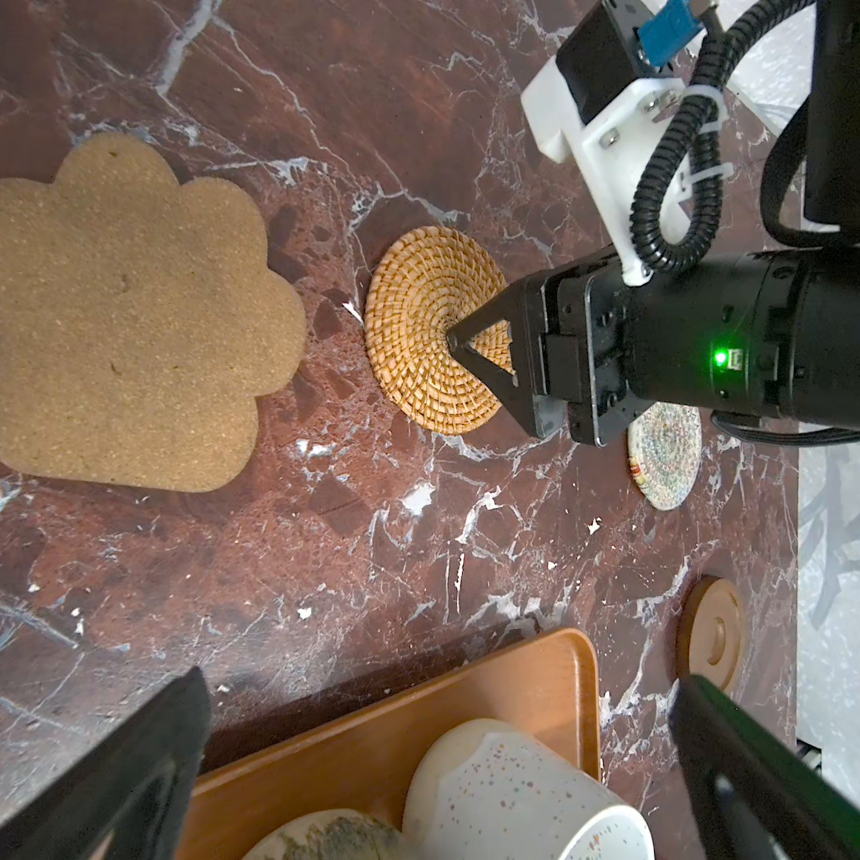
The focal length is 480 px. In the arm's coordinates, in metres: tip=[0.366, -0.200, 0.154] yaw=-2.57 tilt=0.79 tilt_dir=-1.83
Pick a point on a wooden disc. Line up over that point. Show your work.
Wooden disc: at (710, 637)
Where the gripper would land: (235, 566)
Error right in the image ≈ 0.410 m
Error up in the image ≈ -0.116 m
Image right, in the arm's axes = (cos(yaw), sin(yaw)) = (cos(-2.57), sin(-2.57)) = (-0.841, -0.541)
Image up, in the arm's axes = (-sin(yaw), cos(yaw)) = (0.541, -0.841)
Move = error right · image right + error up · image up = 0.410 · (-0.841, -0.541) + (-0.116) · (0.541, -0.841) = (-0.408, -0.124) m
Goal = tip + move = (0.366, -0.200) + (-0.408, -0.124) = (-0.042, -0.324) m
Distance to move = √((-0.408)² + (-0.124)²) = 0.426 m
Lined up to begin with (within 0.02 m)? 0.426 ≥ 0.02, so no
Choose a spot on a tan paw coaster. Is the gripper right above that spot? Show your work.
Tan paw coaster: at (132, 302)
Where the gripper would land: (235, 566)
Error right in the image ≈ -0.040 m
Error up in the image ≈ 0.098 m
Image right, in the arm's axes = (cos(yaw), sin(yaw)) = (cos(-2.57), sin(-2.57)) = (-0.841, -0.541)
Image up, in the arm's axes = (-sin(yaw), cos(yaw)) = (0.541, -0.841)
Move = error right · image right + error up · image up = -0.040 · (-0.841, -0.541) + 0.098 · (0.541, -0.841) = (0.087, -0.061) m
Goal = tip + move = (0.366, -0.200) + (0.087, -0.061) = (0.453, -0.261) m
Distance to move = √(0.087² + (-0.061)²) = 0.106 m
Lined up (within 0.02 m)? 0.106 ≥ 0.02, so no
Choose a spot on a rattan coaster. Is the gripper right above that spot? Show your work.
Rattan coaster: at (438, 276)
Where the gripper would land: (235, 566)
Error right in the image ≈ 0.100 m
Error up in the image ≈ 0.135 m
Image right, in the arm's axes = (cos(yaw), sin(yaw)) = (cos(-2.57), sin(-2.57)) = (-0.841, -0.541)
Image up, in the arm's axes = (-sin(yaw), cos(yaw)) = (0.541, -0.841)
Move = error right · image right + error up · image up = 0.100 · (-0.841, -0.541) + 0.135 · (0.541, -0.841) = (-0.011, -0.168) m
Goal = tip + move = (0.366, -0.200) + (-0.011, -0.168) = (0.355, -0.368) m
Distance to move = √((-0.011)² + (-0.168)²) = 0.168 m
Lined up (within 0.02 m)? 0.168 ≥ 0.02, so no
